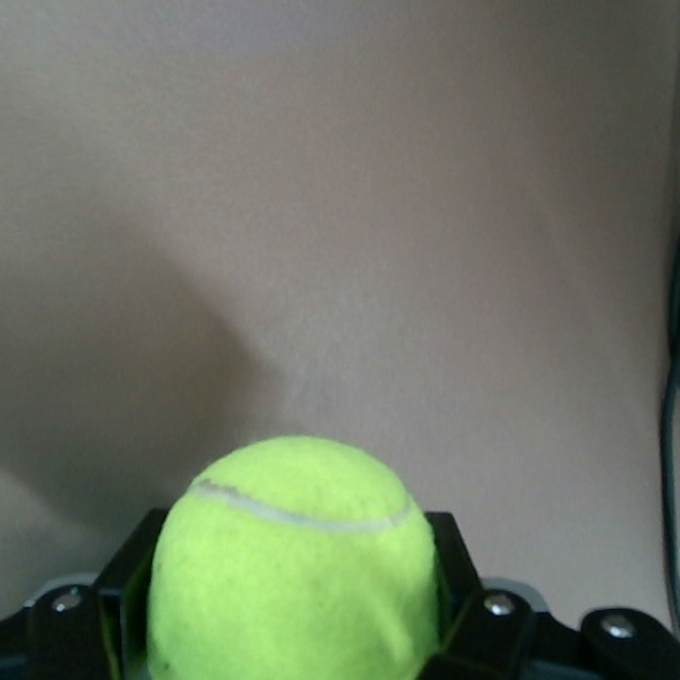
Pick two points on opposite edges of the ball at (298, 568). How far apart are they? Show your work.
Real span ≈ 5.7 cm
Opposite edges: (153, 568), (434, 568)
Span in the image = 434 - 153 = 281 px
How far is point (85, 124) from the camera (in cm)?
15.2
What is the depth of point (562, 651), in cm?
10.6
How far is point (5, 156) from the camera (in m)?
0.15
